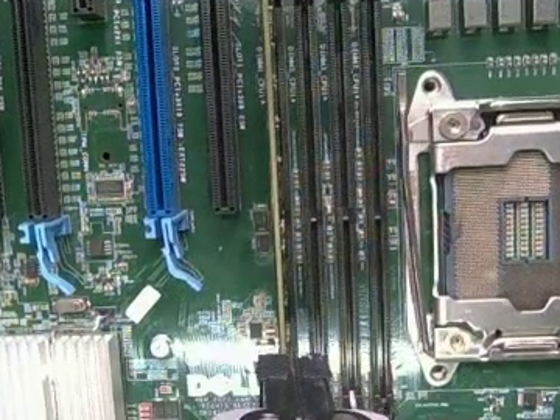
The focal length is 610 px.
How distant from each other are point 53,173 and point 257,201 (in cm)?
7.0

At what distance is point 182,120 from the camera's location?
202mm

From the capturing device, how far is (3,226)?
20.9 centimetres

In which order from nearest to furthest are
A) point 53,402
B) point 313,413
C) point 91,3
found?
point 313,413
point 91,3
point 53,402

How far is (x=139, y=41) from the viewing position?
19.2 centimetres

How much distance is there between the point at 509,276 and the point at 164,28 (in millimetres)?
138

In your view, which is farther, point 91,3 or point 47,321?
point 47,321

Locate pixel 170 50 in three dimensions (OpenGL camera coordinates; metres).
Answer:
(-0.036, 0.052, -0.198)

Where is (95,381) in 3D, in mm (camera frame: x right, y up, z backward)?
(-62, -58, -207)

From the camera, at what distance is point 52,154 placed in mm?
203

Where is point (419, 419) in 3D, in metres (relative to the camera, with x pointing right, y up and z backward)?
(0.047, -0.071, -0.213)

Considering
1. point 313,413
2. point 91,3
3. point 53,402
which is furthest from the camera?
point 53,402

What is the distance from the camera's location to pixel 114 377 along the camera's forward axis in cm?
20.9

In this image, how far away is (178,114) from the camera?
0.202 m

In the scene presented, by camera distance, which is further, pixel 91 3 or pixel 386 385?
pixel 386 385

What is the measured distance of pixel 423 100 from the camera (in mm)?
197

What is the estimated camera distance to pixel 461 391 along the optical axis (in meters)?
0.211

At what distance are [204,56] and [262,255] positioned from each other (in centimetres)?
6.8

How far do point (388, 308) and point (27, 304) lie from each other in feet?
0.409

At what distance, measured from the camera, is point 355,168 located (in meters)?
0.201

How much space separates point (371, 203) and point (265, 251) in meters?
0.039

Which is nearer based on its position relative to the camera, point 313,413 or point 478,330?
point 313,413

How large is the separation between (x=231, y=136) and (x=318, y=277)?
5.5 centimetres
